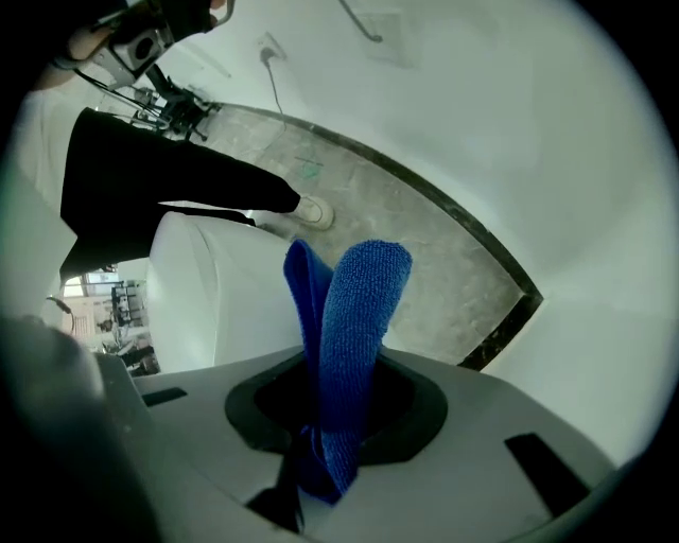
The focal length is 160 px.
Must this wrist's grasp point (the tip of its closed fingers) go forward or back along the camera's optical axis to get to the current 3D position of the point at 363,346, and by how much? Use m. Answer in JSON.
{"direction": "back", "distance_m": 0.035}

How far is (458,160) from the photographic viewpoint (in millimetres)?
248

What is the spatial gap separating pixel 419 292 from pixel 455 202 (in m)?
0.276

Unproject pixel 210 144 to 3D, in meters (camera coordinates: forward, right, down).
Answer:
(0.933, -1.104, -1.066)

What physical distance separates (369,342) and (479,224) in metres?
0.458

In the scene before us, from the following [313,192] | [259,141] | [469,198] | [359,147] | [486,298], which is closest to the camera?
[469,198]

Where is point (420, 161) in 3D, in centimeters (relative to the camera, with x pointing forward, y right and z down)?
(34.4, 20.9, -27.9)

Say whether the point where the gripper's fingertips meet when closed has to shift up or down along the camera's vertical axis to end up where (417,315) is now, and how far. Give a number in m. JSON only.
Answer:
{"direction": "down", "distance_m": 0.091}

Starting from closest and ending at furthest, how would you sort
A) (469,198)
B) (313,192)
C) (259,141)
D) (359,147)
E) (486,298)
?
(469,198) → (486,298) → (359,147) → (313,192) → (259,141)

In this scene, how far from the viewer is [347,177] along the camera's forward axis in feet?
1.756

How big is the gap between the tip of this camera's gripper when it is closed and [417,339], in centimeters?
46.8

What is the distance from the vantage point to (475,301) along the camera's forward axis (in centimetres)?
39.8

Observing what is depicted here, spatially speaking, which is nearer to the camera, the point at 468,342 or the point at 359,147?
the point at 468,342

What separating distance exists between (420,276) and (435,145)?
0.350 metres

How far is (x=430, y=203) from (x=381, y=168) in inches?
8.04

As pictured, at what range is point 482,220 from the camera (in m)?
0.313

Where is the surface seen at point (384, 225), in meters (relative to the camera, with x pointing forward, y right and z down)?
(0.495, 0.144, -0.142)

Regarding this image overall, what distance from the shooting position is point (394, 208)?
0.484 meters

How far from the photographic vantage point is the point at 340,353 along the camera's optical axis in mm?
72

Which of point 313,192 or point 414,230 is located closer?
point 414,230

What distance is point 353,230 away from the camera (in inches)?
20.90

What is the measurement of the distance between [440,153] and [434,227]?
223 mm

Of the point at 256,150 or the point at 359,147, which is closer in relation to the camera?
the point at 359,147

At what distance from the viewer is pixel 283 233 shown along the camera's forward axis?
2.065ft

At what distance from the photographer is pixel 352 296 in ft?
0.254

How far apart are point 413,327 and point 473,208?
14.95 inches

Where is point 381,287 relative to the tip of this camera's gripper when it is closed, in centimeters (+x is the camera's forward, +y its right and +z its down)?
(-3.0, 2.7, -4.4)
